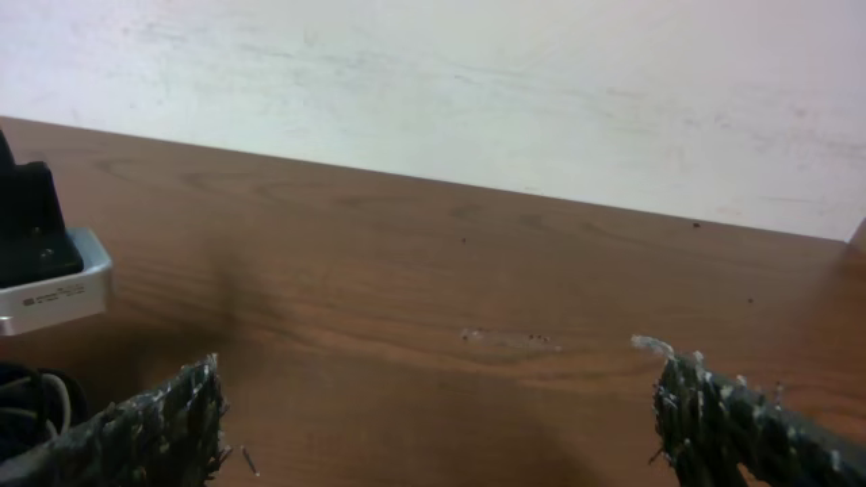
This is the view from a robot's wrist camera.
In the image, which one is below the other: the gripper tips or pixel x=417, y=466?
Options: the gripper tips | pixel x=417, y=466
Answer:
pixel x=417, y=466
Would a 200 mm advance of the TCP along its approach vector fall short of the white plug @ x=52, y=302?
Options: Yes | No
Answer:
No
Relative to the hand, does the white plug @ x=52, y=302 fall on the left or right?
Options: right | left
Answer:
left
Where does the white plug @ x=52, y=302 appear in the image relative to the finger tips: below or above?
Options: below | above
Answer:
above
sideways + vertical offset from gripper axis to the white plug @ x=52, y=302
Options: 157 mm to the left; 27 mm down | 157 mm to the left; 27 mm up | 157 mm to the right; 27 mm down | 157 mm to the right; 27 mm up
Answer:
157 mm to the left; 27 mm down
